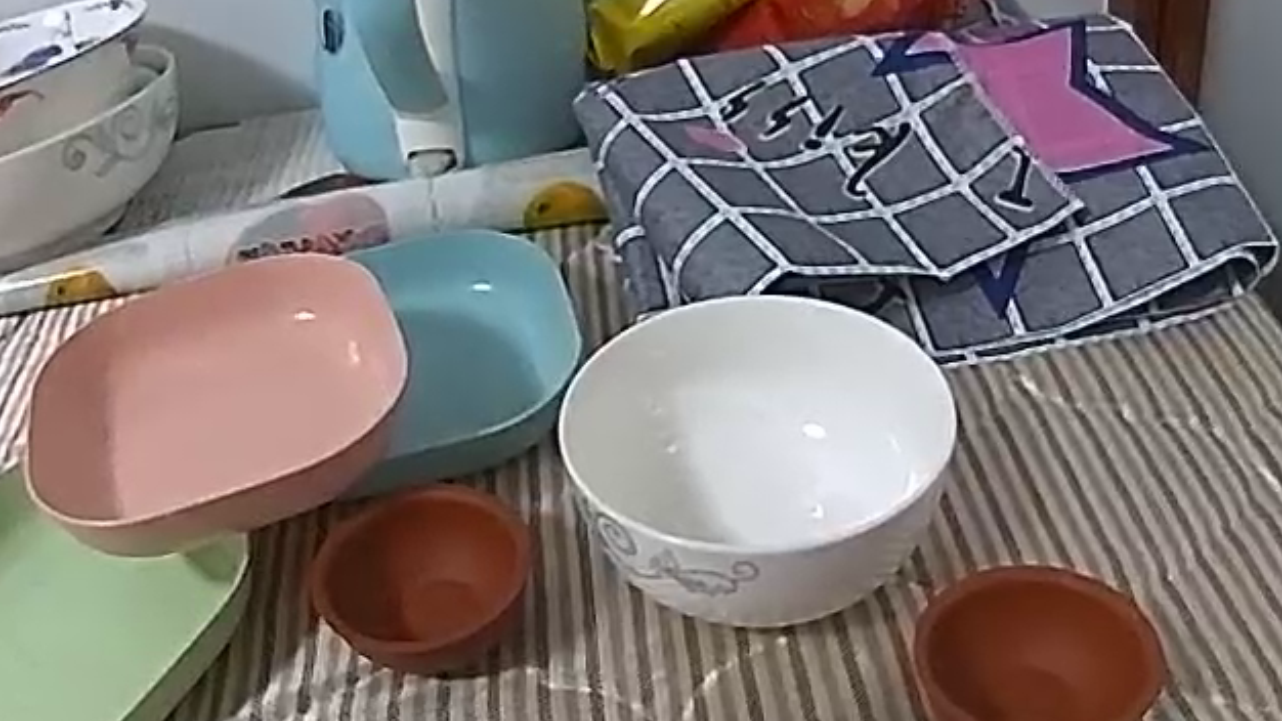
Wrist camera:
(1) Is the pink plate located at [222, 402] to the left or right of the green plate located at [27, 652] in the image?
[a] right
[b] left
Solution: [a]
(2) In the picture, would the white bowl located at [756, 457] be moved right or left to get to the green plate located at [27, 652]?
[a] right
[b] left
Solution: [b]
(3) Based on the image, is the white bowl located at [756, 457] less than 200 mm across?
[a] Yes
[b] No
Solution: [a]
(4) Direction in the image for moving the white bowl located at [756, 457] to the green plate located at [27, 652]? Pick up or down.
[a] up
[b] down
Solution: [b]
